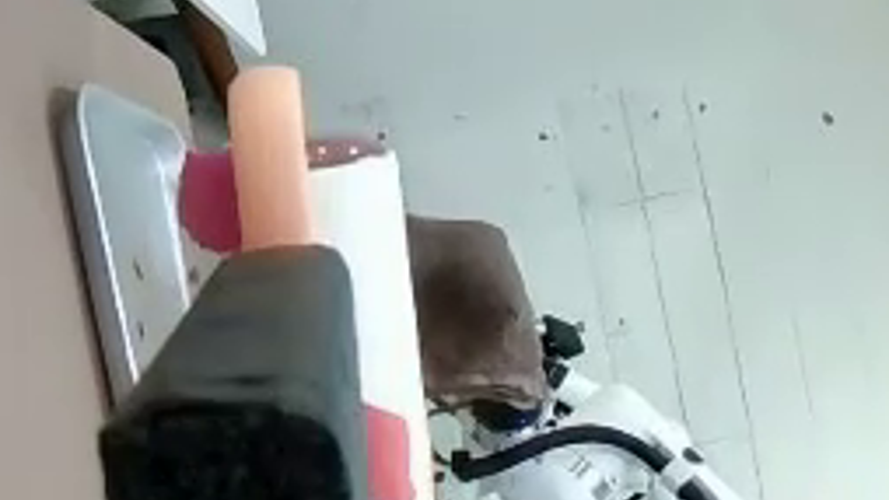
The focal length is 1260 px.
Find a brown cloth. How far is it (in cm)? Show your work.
Pixel: (477, 347)
Endpoints: (466, 222), (485, 396)
Size in pixels = √((485 - 466)² + (396 - 222)²) = 175 px
Physical size ≈ 15.5 cm
Depth = focal length · physical size / size in pixels = 1260 · 15.5 / 175 = 111.6 cm
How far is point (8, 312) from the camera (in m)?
0.793
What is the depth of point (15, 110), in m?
0.857
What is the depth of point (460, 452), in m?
1.236
